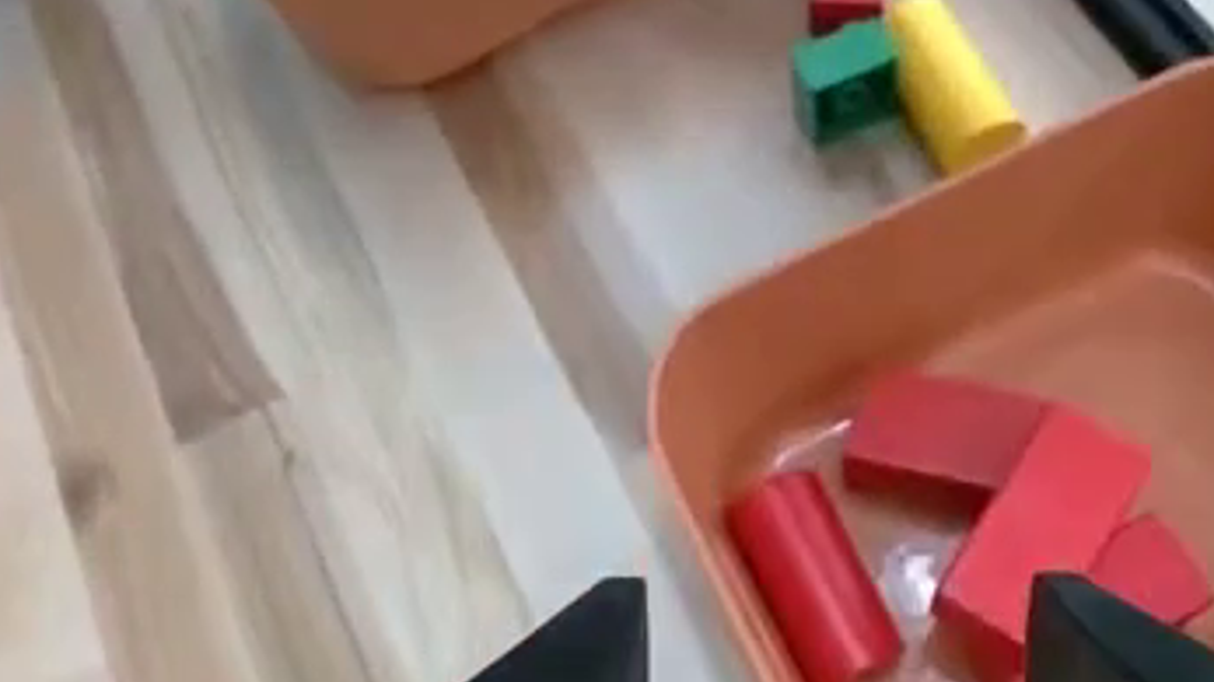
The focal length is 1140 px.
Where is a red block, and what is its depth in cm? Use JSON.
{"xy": [939, 428], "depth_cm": 32.8}
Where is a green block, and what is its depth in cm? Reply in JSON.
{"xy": [848, 61], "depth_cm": 37.7}
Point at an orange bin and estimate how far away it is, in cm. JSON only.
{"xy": [1198, 271], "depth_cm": 36.1}
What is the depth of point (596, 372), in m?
0.38
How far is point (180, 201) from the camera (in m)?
0.43
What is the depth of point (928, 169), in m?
0.40
